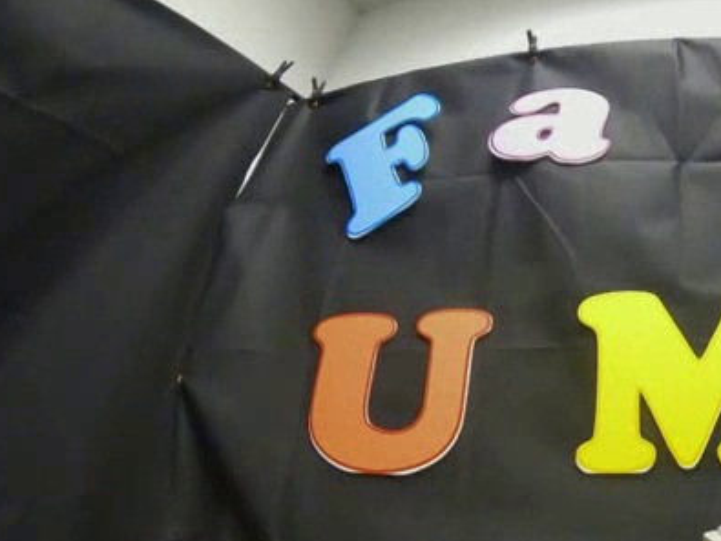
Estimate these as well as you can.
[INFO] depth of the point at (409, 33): 1.354 meters
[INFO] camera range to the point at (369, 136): 1.159 meters
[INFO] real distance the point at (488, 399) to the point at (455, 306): 0.184 meters
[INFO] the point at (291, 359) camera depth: 0.962 meters
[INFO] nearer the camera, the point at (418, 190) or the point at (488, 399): the point at (488, 399)
